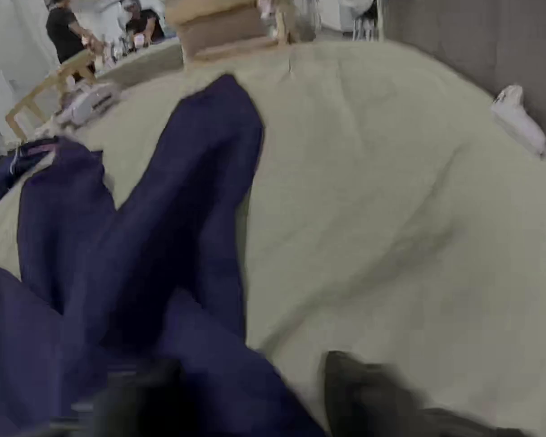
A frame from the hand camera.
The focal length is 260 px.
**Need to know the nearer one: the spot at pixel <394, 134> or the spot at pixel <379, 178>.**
the spot at pixel <379, 178>

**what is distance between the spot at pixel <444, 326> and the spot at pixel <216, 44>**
About 50.3 in, straight-line.

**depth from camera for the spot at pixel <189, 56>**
About 43.1 in from the camera.

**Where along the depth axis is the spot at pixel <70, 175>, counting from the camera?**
Around 9.3 in.

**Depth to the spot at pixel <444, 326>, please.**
It's 4.6 in away.

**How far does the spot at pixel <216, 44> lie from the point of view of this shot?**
39.2 in, roughly.

